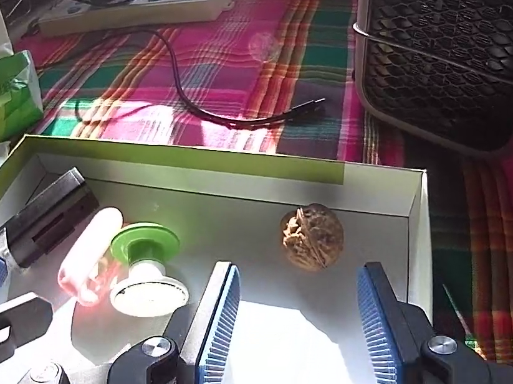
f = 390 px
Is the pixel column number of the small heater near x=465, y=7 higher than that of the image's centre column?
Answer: yes
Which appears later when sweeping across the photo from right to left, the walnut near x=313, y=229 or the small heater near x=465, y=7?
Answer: the walnut
